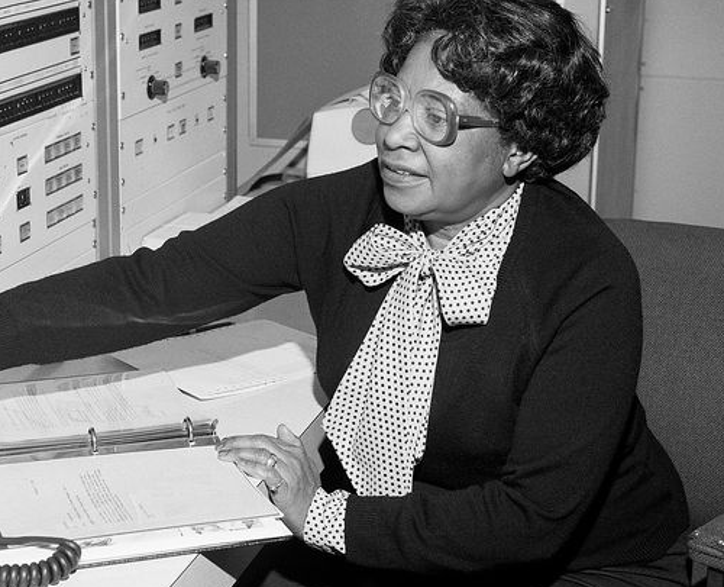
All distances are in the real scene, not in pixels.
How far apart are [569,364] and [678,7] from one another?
126 inches

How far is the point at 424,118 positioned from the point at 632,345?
1.09ft

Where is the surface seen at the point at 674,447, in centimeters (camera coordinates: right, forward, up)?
(40, 183, -20)

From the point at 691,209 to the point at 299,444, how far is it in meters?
3.32

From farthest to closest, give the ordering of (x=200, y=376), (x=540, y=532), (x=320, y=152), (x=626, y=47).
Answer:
(x=626, y=47) → (x=320, y=152) → (x=200, y=376) → (x=540, y=532)

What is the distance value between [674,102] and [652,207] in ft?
1.17

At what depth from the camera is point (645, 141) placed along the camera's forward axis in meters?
4.63

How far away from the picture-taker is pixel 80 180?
85.0 inches

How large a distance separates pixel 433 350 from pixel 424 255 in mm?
110

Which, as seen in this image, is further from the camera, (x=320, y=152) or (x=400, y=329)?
(x=320, y=152)

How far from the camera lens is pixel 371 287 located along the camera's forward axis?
170 cm

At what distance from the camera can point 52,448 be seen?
1.54 m

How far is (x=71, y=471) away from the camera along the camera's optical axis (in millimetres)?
1486

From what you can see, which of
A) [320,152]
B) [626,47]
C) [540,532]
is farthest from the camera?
[626,47]

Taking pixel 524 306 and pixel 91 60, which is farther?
pixel 91 60

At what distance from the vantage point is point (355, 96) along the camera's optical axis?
8.32 ft

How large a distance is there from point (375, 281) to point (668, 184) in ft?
10.3

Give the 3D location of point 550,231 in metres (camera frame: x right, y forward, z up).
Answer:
(0.21, 1.61, 0.07)

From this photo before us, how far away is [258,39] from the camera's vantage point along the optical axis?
2761 millimetres

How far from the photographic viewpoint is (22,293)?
164 centimetres

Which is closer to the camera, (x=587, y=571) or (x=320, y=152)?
(x=587, y=571)

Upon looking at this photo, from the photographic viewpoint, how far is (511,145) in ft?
5.25

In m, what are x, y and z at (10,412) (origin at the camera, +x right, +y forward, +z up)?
(-0.41, 1.65, -0.14)
